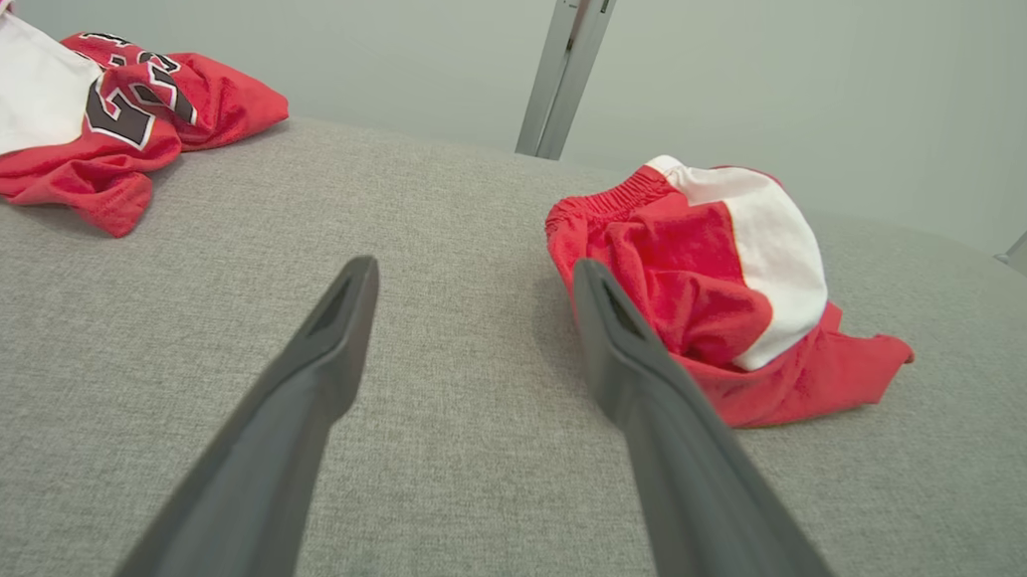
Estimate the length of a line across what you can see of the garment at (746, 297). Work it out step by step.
Actual size ≈ 17.2 cm
Opposite edges: (615, 187), (872, 403)
Size in pixels = √((872 - 615)² + (403 - 187)²) = 336 px
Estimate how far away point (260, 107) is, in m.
0.365
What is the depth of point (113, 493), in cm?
15.8
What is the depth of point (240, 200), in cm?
29.4
